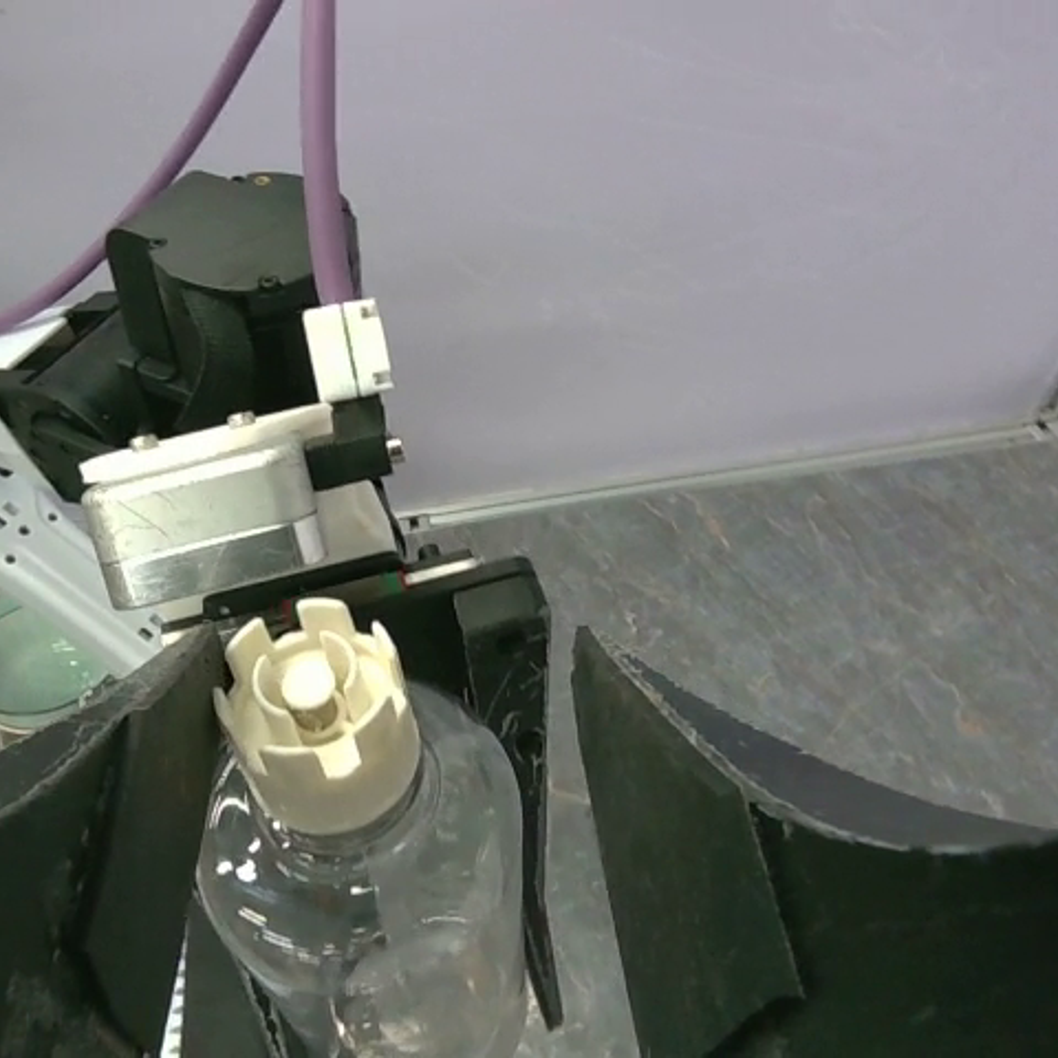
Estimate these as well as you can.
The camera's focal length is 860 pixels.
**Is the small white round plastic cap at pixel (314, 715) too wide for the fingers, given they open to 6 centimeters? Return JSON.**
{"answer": false}

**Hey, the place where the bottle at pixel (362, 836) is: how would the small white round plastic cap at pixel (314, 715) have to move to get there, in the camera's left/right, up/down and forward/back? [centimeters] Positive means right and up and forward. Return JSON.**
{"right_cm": 0.7, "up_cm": -2.3, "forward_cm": 0.9}

